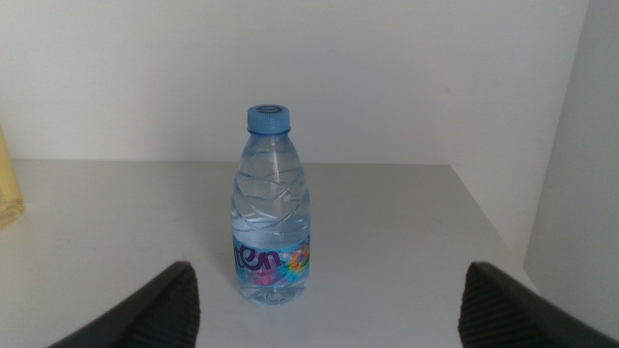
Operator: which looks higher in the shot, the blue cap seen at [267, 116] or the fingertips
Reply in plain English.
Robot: In the shot, the blue cap seen at [267, 116] appears higher than the fingertips.
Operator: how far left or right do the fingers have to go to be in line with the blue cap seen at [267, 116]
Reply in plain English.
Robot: Measured left/right from the fingertips, the blue cap seen at [267, 116] sits 0.038 meters to the left.
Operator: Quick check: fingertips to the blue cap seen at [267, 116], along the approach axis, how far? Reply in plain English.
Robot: The forward offset of the blue cap seen at [267, 116] from the gripper's fingertips along the approach axis is 0.214 meters.
